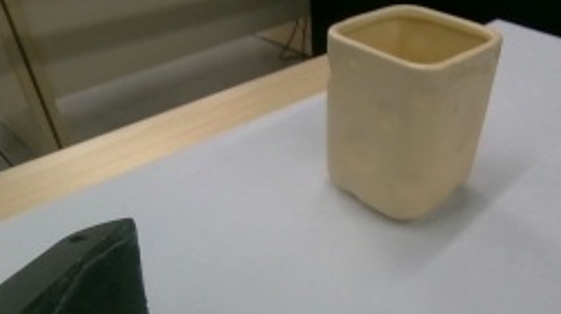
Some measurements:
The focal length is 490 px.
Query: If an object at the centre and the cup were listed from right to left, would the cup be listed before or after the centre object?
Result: before
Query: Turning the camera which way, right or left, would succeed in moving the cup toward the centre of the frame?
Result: right
